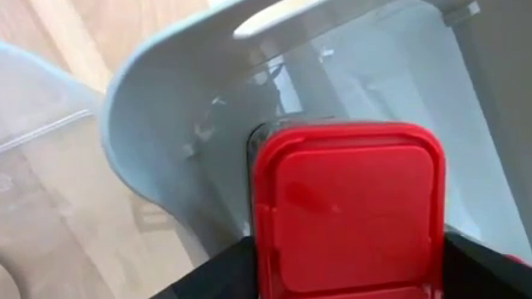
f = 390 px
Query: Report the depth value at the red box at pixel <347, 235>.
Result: Around 9.1 centimetres.
